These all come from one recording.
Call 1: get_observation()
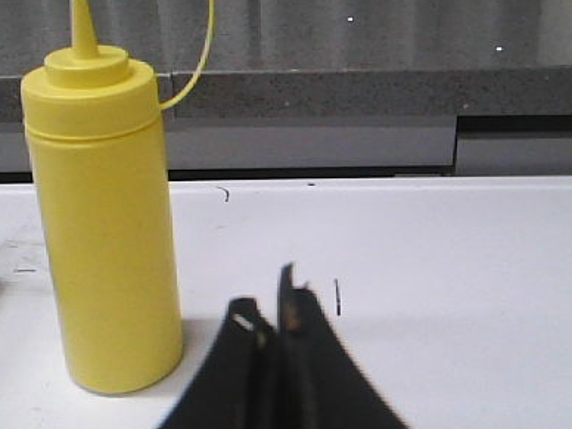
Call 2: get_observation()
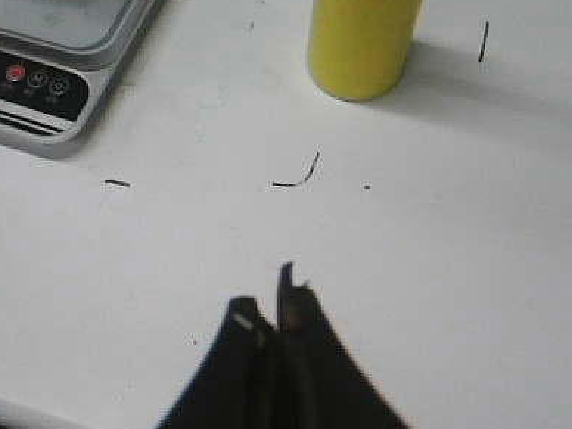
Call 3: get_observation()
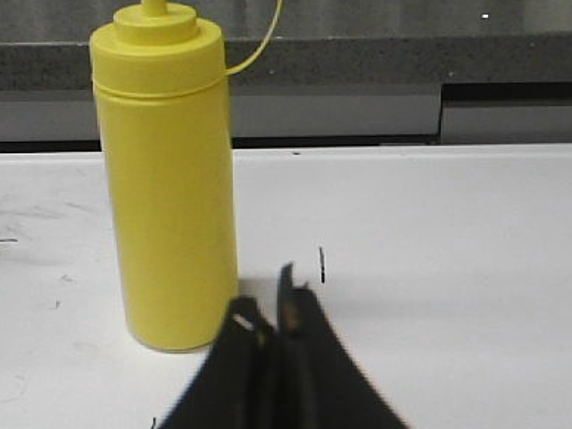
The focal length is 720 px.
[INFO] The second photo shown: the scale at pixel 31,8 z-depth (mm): 435
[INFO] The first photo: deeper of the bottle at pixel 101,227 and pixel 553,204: pixel 553,204
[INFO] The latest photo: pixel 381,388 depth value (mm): 363
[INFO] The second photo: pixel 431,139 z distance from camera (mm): 451
